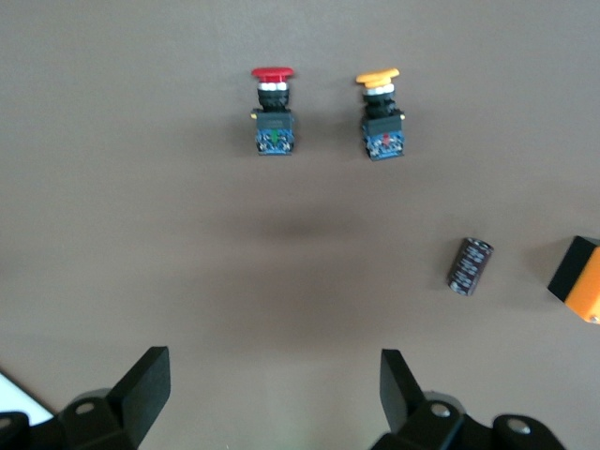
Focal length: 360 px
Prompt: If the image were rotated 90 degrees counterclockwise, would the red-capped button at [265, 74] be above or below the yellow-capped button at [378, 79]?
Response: below

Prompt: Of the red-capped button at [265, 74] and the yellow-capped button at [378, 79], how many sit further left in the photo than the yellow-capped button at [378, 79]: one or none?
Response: one

